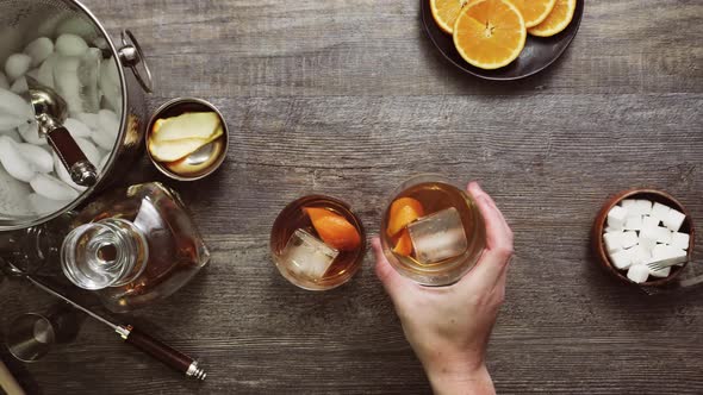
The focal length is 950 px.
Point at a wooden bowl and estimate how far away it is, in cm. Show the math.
Location: (648, 196)
Edges: (592, 245), (690, 215)
Size in pixels = sqrt((690 - 592)**2 + (245 - 215)**2) = 102 px
Real size ~ 9.4 cm
Distance = focal length * real size / size in pixels = 950 * 9.4 / 102 = 87.5 cm
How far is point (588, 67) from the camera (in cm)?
89.2
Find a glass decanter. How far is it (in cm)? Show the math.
Location: (134, 246)
Edges: (62, 265), (197, 230)
Size in pixels = sqrt((197 - 62)**2 + (265 - 230)**2) = 139 px
Real size ~ 12.1 cm
Distance = focal length * real size / size in pixels = 950 * 12.1 / 139 = 82.7 cm
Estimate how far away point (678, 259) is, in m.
0.863
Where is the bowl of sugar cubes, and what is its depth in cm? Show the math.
Location: (644, 237)
Edges: (596, 217), (689, 258)
Size in pixels = sqrt((689 - 596)**2 + (258 - 217)**2) = 102 px
Real size ~ 9.3 cm
Distance = focal length * real size / size in pixels = 950 * 9.3 / 102 = 86.6 cm
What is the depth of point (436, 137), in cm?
89.2
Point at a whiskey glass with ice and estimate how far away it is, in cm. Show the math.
Location: (431, 231)
Edges: (410, 179), (453, 282)
Size in pixels = sqrt((453 - 410)**2 + (282 - 179)**2) = 112 px
Real size ~ 9.6 cm
Distance = focal length * real size / size in pixels = 950 * 9.6 / 112 = 81.4 cm
